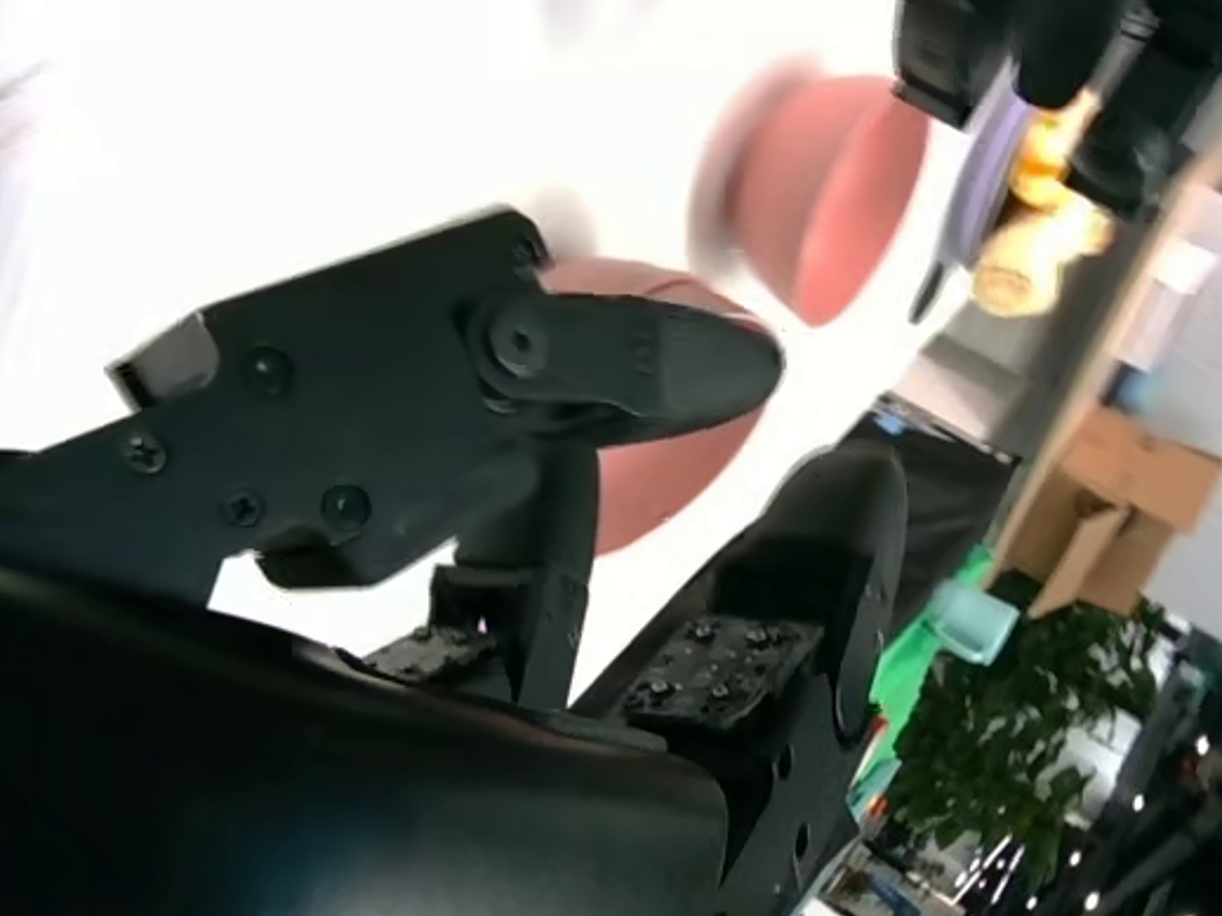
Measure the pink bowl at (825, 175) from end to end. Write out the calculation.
Actual size ~ 9.5 cm
Opposite edges: (771, 288), (876, 79)
Size in pixels = sqrt((876 - 771)**2 + (288 - 79)**2) = 234 px
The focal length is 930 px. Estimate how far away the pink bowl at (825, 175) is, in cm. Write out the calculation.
Depth = focal length * actual size / size in pixels = 930 * 9.5 / 234 = 37.8 cm
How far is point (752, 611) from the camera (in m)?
0.124
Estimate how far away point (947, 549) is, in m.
1.086
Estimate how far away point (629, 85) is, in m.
0.327
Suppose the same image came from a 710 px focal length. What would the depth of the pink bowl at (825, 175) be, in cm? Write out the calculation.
Depth = focal length * actual size / size in pixels = 710 * 9.5 / 234 = 28.8 cm
